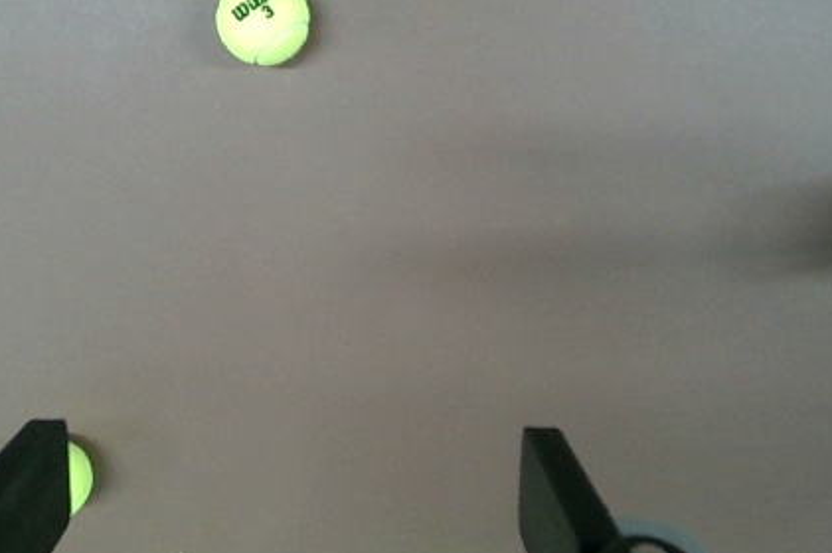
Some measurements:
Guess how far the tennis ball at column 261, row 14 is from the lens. roughly 54.5 cm
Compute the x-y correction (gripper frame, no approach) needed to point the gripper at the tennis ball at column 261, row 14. 4.9 cm left; 14.6 cm up
